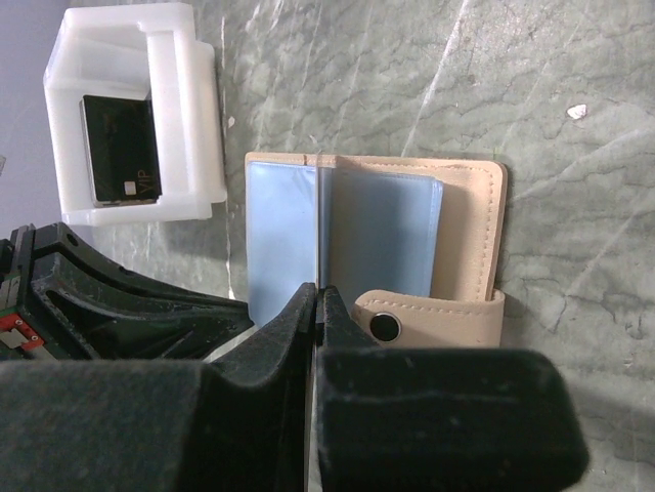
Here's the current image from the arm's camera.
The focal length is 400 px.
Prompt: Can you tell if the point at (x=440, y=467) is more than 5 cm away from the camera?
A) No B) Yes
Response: A

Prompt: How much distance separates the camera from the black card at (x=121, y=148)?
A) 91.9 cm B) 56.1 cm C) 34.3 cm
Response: C

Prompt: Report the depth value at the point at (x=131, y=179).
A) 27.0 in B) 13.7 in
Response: B

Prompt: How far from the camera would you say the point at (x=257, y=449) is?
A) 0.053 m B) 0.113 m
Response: A

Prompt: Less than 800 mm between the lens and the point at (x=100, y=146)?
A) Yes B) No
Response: A

